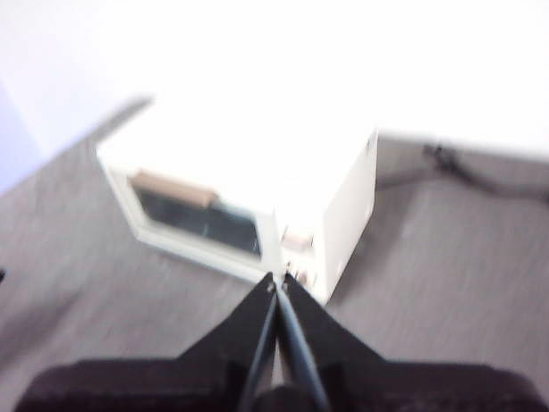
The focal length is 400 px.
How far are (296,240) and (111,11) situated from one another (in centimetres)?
86.2

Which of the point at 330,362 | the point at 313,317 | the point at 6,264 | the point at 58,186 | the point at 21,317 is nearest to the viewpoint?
the point at 330,362

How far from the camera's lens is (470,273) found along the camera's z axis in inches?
23.61

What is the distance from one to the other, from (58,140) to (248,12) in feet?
2.892

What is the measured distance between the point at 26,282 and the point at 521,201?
2.802ft

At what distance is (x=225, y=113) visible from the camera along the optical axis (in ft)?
2.027

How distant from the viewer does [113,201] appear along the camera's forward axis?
82.6cm

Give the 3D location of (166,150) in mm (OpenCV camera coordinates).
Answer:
(-150, -77, 563)

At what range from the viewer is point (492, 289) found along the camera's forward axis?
0.574 m

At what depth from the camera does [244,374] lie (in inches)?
2.84

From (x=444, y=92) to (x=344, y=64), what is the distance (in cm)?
20.6

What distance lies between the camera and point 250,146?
544 mm

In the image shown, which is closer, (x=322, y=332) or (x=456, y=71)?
(x=322, y=332)

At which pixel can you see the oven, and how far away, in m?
[254, 179], 0.490 m

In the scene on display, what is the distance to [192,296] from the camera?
0.628 m

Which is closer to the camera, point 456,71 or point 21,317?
point 21,317

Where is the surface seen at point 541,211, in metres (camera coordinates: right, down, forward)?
(0.446, 0.009, 0.673)

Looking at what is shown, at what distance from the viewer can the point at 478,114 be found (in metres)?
0.782
